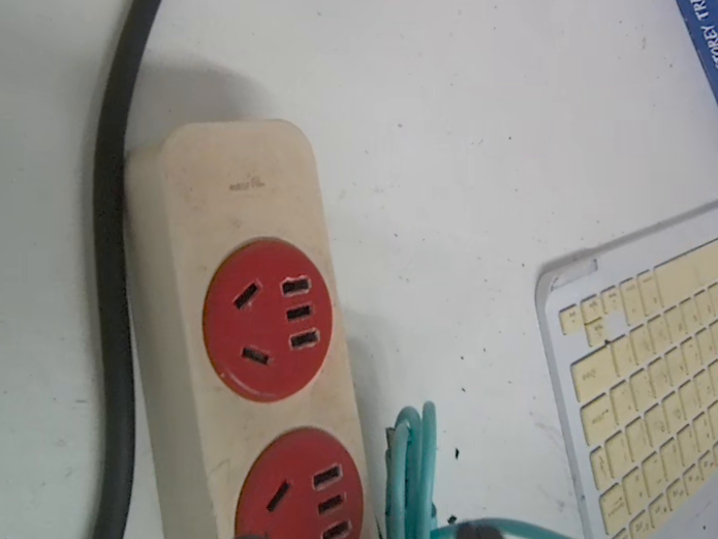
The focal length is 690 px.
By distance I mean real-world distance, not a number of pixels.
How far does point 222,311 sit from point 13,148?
65 mm

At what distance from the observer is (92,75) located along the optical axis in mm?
184

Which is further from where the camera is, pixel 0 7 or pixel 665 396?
pixel 665 396

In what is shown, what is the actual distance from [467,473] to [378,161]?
109 mm

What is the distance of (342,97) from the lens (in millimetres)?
237

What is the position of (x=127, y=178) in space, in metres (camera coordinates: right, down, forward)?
(-0.061, -0.023, 0.183)

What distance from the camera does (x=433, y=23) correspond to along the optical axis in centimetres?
26.9

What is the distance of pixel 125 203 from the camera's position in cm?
18.5

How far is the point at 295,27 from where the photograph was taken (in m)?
0.227

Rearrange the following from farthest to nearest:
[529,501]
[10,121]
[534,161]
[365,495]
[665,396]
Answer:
[665,396] → [534,161] → [529,501] → [365,495] → [10,121]

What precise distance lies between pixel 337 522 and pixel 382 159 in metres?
0.114

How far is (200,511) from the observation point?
0.172 meters

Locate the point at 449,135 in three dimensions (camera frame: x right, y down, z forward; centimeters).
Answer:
(3.6, -5.1, 26.9)

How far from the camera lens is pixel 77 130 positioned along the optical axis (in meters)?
0.180

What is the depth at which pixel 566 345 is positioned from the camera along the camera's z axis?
0.978ft

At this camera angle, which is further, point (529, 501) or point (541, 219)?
point (541, 219)

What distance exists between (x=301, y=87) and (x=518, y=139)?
11.3 cm

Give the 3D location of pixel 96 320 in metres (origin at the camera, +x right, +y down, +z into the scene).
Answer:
(-0.066, 0.011, 0.181)

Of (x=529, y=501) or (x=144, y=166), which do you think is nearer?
(x=144, y=166)

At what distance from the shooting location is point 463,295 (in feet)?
0.873

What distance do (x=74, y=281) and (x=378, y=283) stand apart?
3.93 inches

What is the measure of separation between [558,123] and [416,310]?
0.407ft

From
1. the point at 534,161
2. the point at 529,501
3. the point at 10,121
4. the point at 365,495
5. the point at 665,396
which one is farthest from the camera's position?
the point at 665,396
